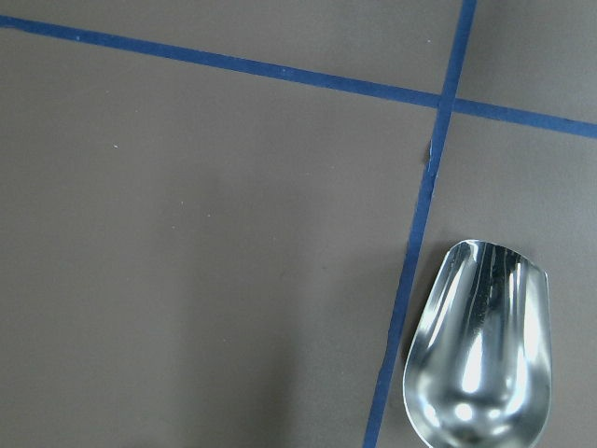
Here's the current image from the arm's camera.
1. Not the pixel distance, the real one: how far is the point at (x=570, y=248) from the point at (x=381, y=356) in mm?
160
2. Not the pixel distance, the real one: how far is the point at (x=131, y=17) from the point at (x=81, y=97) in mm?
74
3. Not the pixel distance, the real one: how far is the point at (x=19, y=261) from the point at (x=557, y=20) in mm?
451
